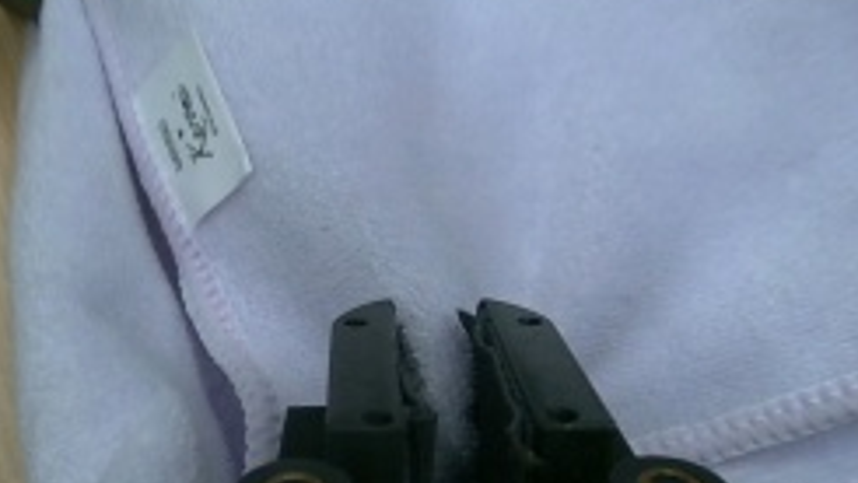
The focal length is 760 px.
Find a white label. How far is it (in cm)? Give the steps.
Position in the image: (197, 131)
Opposite edges: (147, 149), (230, 112)
Apparent size = sqrt((230 - 147)**2 + (149 - 112)**2) = 91 px
Real size ~ 2.1 cm
Distance = focal length * real size / apparent size = 760 * 2.1 / 91 = 17.5 cm
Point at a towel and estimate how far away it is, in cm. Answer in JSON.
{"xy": [614, 117], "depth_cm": 18.7}
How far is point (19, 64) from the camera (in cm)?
18.5
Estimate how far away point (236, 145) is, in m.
0.16
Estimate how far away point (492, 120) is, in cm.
18.4
